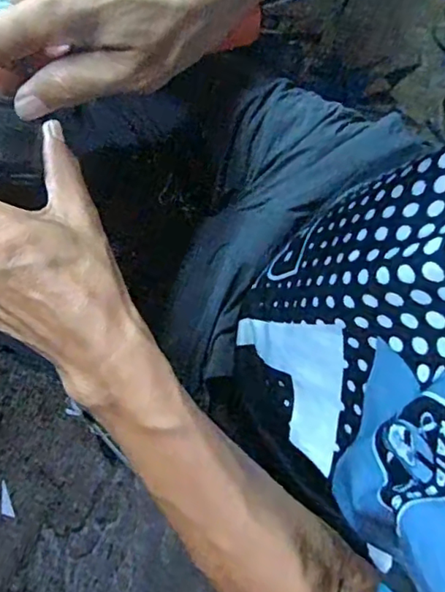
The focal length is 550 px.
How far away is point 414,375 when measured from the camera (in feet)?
1.09

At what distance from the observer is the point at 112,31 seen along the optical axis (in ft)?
0.69

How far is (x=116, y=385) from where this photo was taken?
28.6 centimetres

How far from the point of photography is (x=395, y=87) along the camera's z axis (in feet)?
4.80

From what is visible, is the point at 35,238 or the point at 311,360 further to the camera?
the point at 311,360

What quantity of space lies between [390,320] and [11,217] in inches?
8.49

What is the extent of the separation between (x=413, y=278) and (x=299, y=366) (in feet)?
0.43

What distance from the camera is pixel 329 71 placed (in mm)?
1431

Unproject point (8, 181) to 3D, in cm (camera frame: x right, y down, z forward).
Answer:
(-10.9, -5.8, 26.3)

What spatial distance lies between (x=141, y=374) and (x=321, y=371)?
0.15m

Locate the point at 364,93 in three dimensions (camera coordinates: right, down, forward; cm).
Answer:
(36.9, -53.9, 147.2)

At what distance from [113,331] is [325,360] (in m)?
0.17

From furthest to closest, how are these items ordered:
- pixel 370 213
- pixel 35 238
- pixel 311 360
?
pixel 311 360 → pixel 370 213 → pixel 35 238

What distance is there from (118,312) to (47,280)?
1.60 inches

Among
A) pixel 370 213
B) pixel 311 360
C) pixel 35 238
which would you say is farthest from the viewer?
pixel 311 360

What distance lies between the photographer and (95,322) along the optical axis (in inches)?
10.77

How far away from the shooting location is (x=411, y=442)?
30.2 cm

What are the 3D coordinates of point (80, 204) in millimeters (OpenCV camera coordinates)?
(-76, -50, 285)

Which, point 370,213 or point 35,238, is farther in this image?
point 370,213

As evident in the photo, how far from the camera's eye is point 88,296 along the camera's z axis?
271 millimetres

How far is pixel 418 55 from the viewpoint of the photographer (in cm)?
142.0

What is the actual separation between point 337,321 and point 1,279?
0.682 ft
